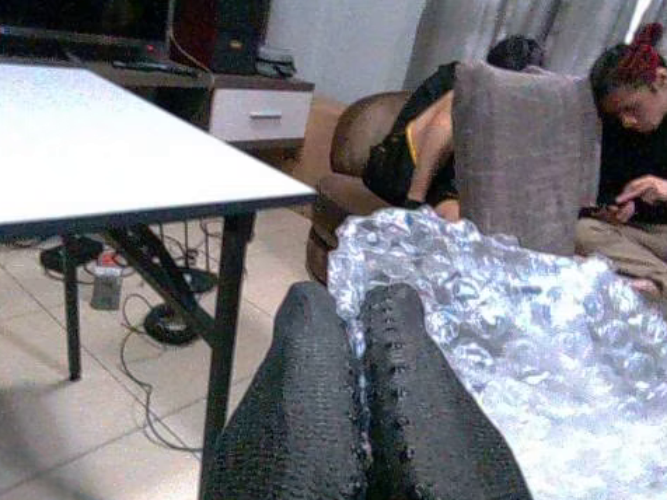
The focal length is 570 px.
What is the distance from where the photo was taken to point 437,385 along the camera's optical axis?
0.070 meters

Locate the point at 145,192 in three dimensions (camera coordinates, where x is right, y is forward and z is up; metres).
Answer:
(-0.185, 0.547, 0.057)

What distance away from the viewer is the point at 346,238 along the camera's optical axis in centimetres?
11.3

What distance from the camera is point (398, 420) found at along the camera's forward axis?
64mm

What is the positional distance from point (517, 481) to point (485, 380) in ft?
0.184

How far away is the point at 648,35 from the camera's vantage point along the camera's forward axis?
1381mm

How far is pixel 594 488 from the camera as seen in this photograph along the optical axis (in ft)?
0.371

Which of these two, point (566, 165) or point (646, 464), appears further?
point (566, 165)

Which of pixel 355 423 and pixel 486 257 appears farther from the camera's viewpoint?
pixel 486 257

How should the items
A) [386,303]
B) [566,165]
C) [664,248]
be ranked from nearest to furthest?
[386,303] < [566,165] < [664,248]

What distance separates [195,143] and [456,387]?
2.391ft

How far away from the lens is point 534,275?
115mm

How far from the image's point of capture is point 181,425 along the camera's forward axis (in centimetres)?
120.4

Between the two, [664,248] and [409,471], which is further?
[664,248]

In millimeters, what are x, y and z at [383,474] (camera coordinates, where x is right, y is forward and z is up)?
(5, 61, -24)

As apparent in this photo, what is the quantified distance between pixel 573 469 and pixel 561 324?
2.9cm

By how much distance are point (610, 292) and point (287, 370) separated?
3.17 inches

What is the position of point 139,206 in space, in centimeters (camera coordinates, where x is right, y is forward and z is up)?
(-18.2, 52.5, 4.1)

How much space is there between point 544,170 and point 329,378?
3.049ft

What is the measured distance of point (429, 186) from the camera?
1.663m

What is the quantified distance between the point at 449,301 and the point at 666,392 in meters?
0.049

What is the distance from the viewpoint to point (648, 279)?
134.1 centimetres

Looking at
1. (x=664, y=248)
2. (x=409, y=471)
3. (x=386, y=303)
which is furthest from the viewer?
(x=664, y=248)
